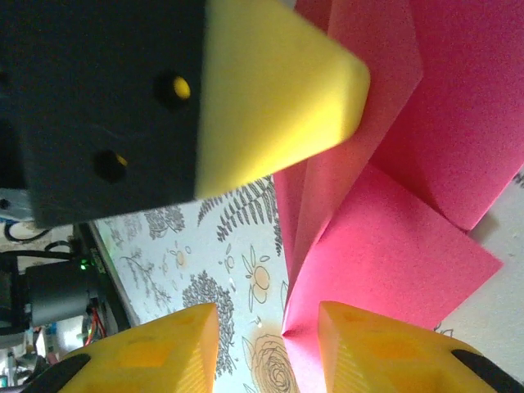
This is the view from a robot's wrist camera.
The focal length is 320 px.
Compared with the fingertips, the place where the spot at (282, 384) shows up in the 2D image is lower.
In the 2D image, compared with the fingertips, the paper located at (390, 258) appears higher.
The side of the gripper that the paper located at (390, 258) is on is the right.
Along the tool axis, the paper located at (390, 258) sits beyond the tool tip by 10 millimeters.
